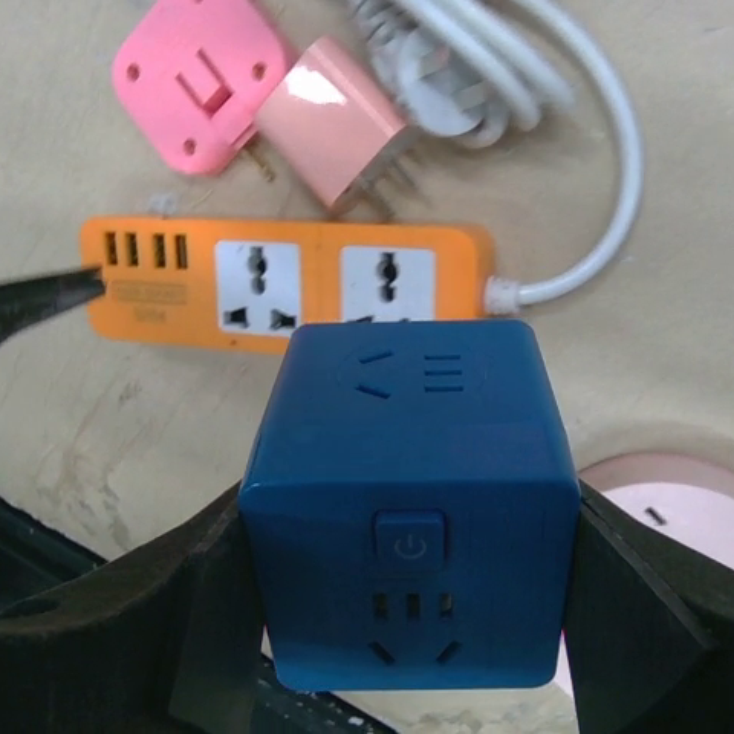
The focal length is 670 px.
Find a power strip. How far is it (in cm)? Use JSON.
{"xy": [219, 283], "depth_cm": 24.5}
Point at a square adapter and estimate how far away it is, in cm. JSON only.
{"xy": [409, 490], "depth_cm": 11.0}
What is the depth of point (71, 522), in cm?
33.6
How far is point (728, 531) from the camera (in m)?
0.22
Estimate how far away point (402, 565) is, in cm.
11.6
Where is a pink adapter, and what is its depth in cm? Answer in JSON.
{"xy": [202, 61], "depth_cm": 24.3}
